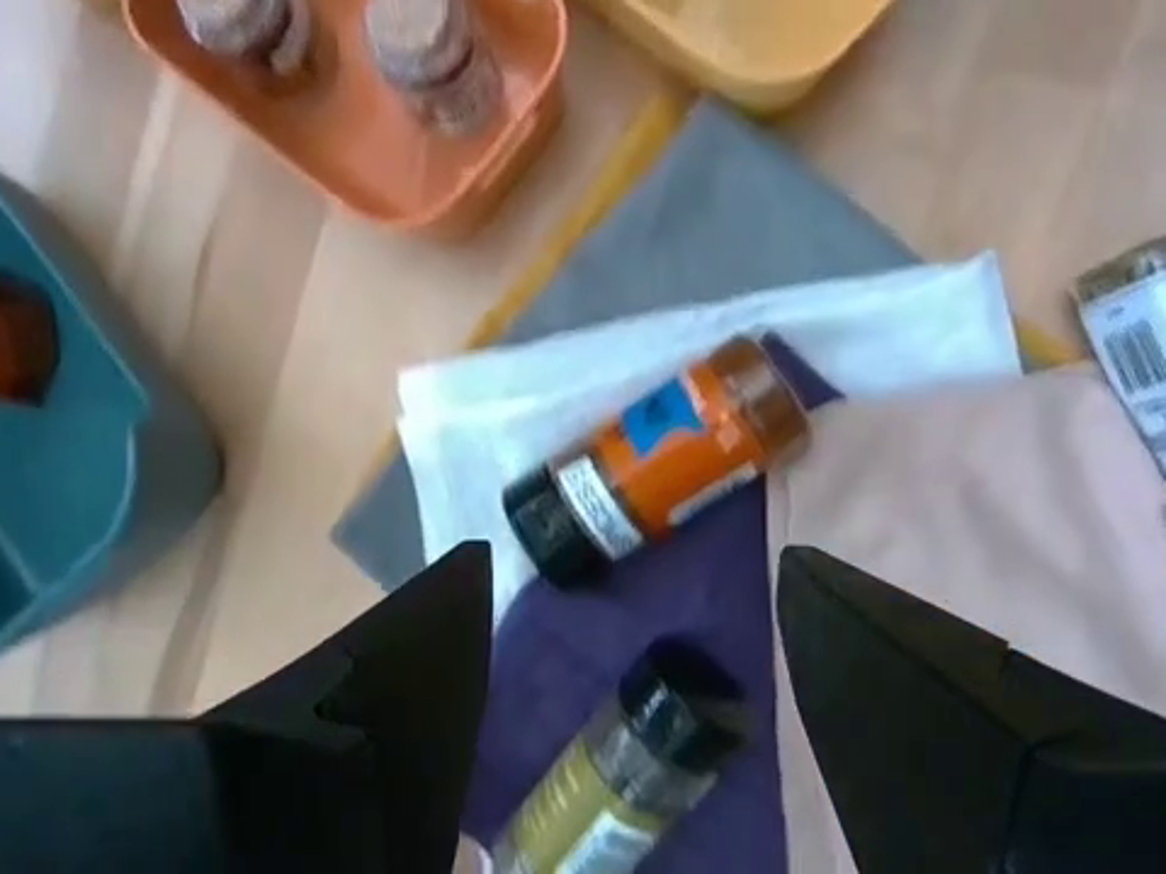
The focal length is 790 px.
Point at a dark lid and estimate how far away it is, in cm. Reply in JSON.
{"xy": [678, 693], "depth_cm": 25.6}
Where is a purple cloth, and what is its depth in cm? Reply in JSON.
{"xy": [686, 591], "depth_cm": 28.9}
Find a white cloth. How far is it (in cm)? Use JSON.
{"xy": [895, 331], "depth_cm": 28.5}
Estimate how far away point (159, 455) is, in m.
0.29
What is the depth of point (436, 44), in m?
0.27
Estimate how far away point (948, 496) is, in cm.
27.6
